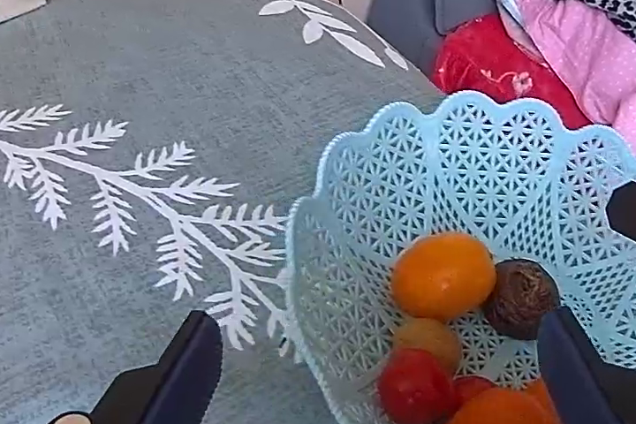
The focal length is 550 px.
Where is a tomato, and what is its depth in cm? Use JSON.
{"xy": [417, 390], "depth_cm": 17.5}
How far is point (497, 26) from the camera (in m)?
1.474
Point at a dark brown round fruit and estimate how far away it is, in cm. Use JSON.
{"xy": [525, 294], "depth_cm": 22.6}
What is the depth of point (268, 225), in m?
0.255
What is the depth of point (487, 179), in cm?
28.2
